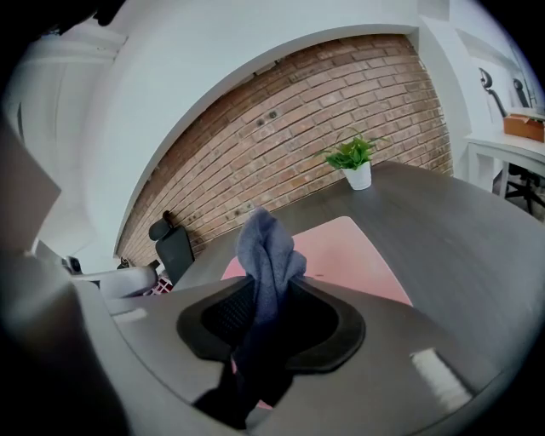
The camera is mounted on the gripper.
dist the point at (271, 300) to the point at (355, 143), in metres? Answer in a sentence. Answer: The distance of the point at (271, 300) from the point at (355, 143) is about 0.511 metres.
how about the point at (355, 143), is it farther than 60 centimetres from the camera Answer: no
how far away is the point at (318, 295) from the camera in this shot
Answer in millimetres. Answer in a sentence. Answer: Seen from the camera, the point at (318, 295) lies at a depth of 64 millimetres.
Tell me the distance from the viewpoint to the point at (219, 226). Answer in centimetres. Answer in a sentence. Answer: Along the camera's viewing axis, the point at (219, 226) is 85.7 centimetres out.
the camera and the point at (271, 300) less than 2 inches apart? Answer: no
